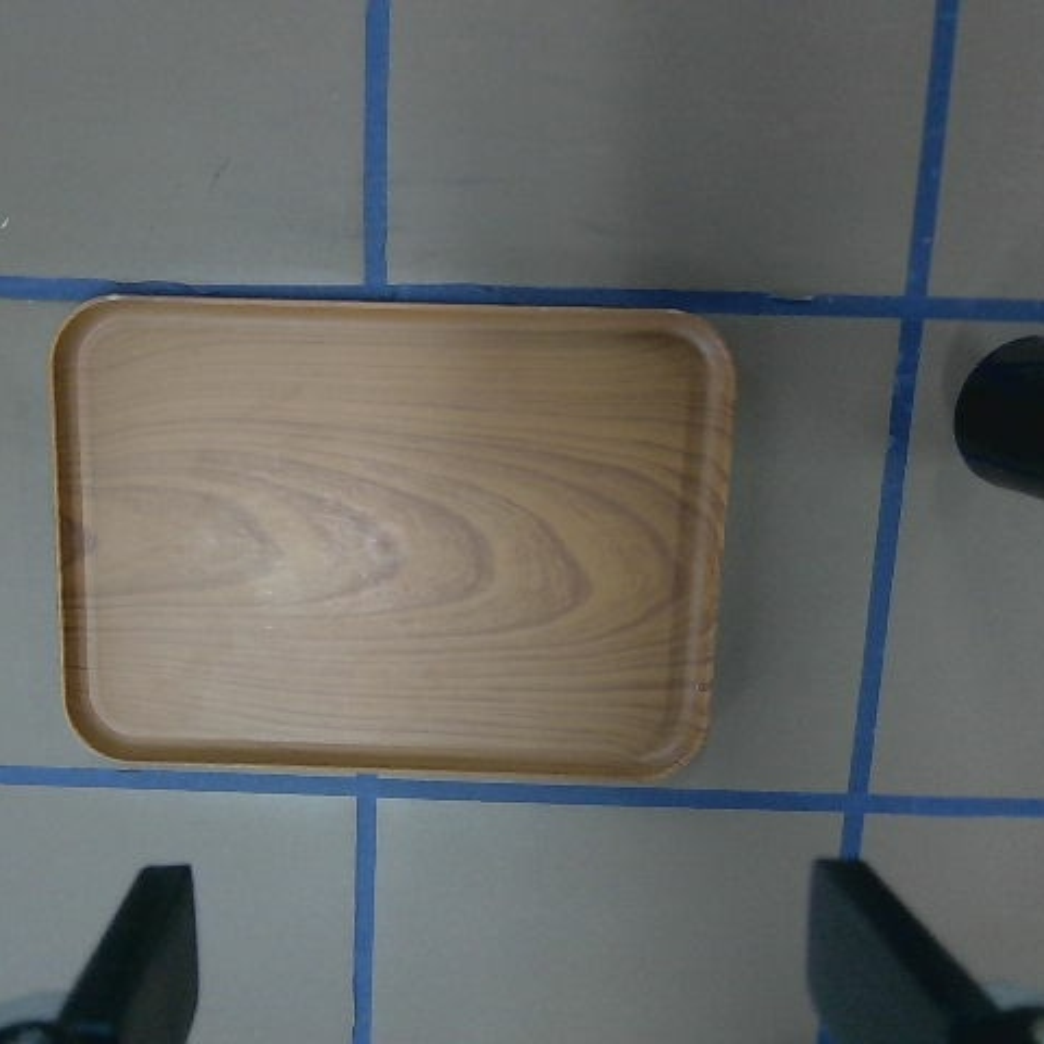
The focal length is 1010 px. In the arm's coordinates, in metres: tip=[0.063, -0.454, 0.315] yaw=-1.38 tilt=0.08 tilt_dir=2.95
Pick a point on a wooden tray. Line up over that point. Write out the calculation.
Wooden tray: at (394, 538)
Where the gripper would land: (463, 527)
Offset right in the picture: about -0.033 m
Offset up in the picture: about -0.005 m
Picture right, in the arm's axes = (cos(yaw), sin(yaw)) = (cos(-1.38), sin(-1.38)) = (0.190, -0.982)
Picture up, in the arm's axes = (-sin(yaw), cos(yaw)) = (0.982, 0.190)
Move = offset right * picture right + offset up * picture up = -0.033 * (0.190, -0.982) + (-0.005) * (0.982, 0.190) = (-0.011, 0.031) m
Goal = tip + move = (0.063, -0.454) + (-0.011, 0.031) = (0.052, -0.423) m
Distance to move = sqrt((-0.011)^2 + 0.031^2) = 0.033 m
Lined up to begin with (within 0.02 m)? 0.033 >= 0.02, so no
